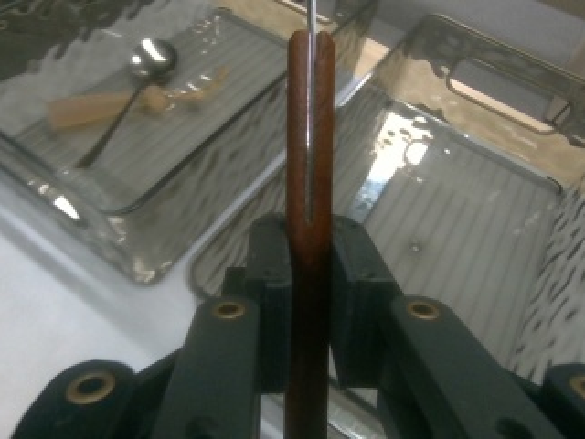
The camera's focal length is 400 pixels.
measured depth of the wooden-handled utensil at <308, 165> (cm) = 9.0
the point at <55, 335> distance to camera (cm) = 19.4
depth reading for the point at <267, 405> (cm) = 18.9
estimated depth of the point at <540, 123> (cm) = 29.5
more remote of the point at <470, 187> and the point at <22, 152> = point at <470, 187>
